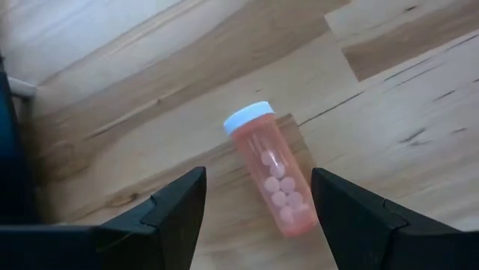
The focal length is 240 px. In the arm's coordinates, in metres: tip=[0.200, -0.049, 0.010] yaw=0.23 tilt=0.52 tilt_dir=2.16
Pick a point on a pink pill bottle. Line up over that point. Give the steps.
Pink pill bottle: pixel (271, 180)
Spot straight below the gripper: (266, 178)
Error right in the image ≈ 0.002 m
Error up in the image ≈ 0.000 m
Image right, in the arm's axes = (cos(yaw), sin(yaw)) = (cos(0.23), sin(0.23)) = (0.974, 0.228)
Image up, in the arm's axes = (-sin(yaw), cos(yaw)) = (-0.228, 0.974)
Move = error right · image right + error up · image up = 0.002 · (0.974, 0.228) + 0.000 · (-0.228, 0.974) = (0.002, 0.000) m
New position = tip + move = (0.200, -0.049) + (0.002, 0.000) = (0.202, -0.049) m
Length of the move = √(0.002² + 0.000²) = 0.002 m
Lined up already (within 0.02 m)? 0.002 < 0.02, so yes
